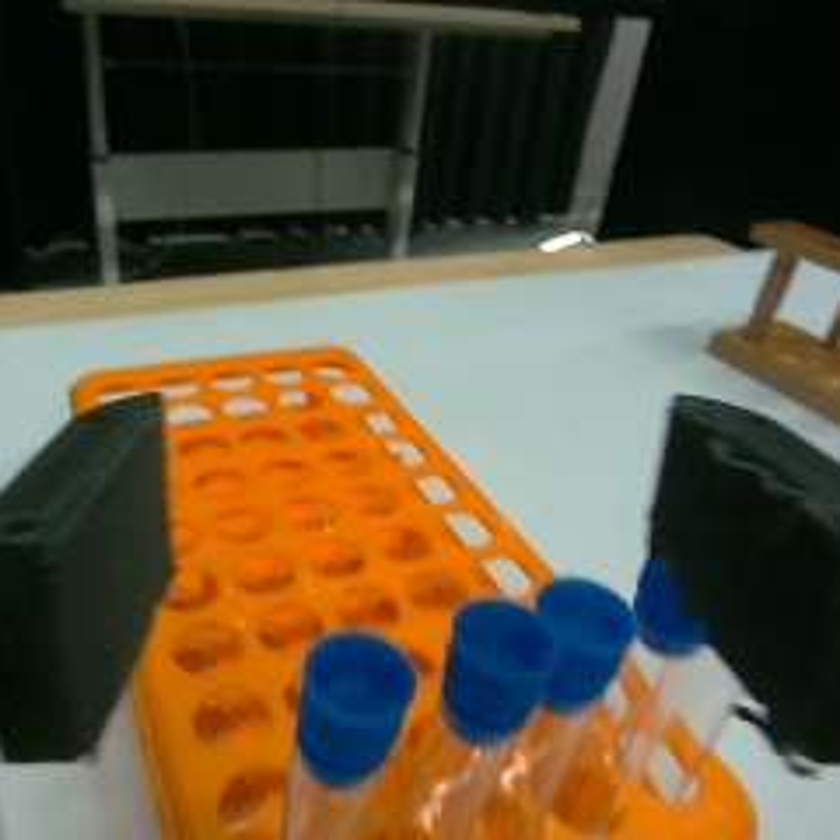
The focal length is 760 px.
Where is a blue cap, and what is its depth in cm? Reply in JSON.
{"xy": [586, 614], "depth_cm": 12.2}
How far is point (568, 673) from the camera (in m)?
0.118
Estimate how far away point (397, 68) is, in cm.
218.9
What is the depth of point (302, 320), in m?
0.480
